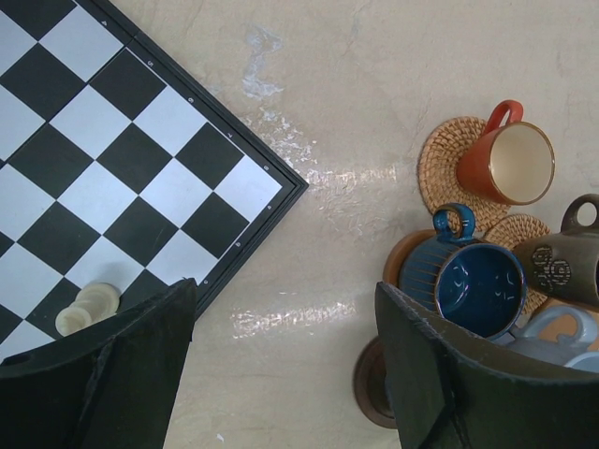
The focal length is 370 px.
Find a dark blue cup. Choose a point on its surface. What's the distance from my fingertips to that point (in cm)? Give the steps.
Where the fingertips would meet: pixel (285, 287), depth: about 14.8 cm
Dark blue cup: pixel (466, 278), depth: about 31.7 cm
Forward = object depth - fingertip depth = 31.7 - 14.8 = 16.9 cm
Right of the fingertips: about 14.9 cm
Down from the fingertips: about 2.0 cm
Total distance = sqrt(forward^2 + right^2 + down^2) = sqrt(16.9^2 + 14.9^2 + 2.0^2) = 22.6 cm
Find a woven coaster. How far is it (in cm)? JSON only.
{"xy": [450, 140], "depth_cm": 32.7}
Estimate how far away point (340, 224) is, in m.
0.31
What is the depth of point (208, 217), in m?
0.26
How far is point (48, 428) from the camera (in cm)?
6.0
